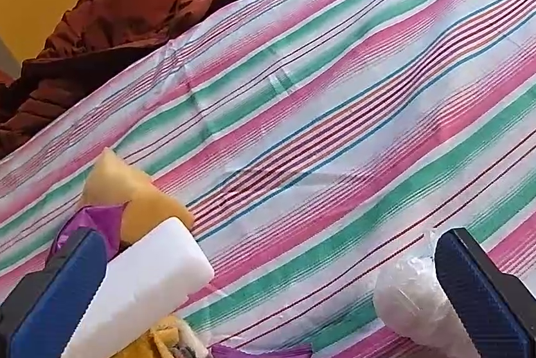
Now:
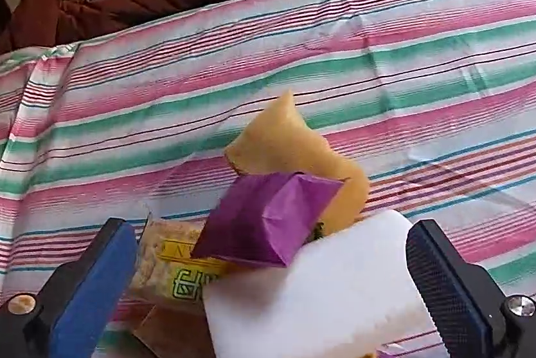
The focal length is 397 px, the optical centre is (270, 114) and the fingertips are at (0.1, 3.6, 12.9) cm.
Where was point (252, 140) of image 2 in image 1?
[85, 197]
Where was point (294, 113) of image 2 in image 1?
[115, 164]
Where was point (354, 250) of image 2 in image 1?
[131, 255]
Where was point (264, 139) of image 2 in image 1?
[93, 193]
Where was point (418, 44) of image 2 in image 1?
[232, 71]
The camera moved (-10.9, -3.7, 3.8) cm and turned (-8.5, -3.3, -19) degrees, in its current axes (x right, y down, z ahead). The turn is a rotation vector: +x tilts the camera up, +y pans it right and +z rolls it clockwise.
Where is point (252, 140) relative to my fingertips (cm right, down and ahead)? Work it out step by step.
In image 1: (85, 197)
Lens distortion: too large to triangulate
Estimated depth ≈ 22.5 cm
Right of the camera = (x - centre x) × depth / focal length = (252 - 270) × 22.5 / 397 = -1.0 cm
Down from the camera = (y - centre y) × depth / focal length = (140 - 114) × 22.5 / 397 = 1.5 cm
Offset = (right, down, depth) - fingertips = (-1.0, 1.5, 22.5) - (0.1, 3.6, 12.9) = (-1.1, -2.1, 9.6) cm
Between the fingers? no
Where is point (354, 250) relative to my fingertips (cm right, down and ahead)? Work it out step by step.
In image 1: (131, 255)
Lens distortion: too large to triangulate
Estimated depth ≈ 15.4 cm
Right of the camera ≈ 3.5 cm
Down from the camera ≈ 5.6 cm
Offset = (right, down, depth) - fingertips = (3.5, 5.6, 15.4) - (0.1, 3.6, 12.9) = (3.4, 2.0, 2.5) cm
Between the fingers? no
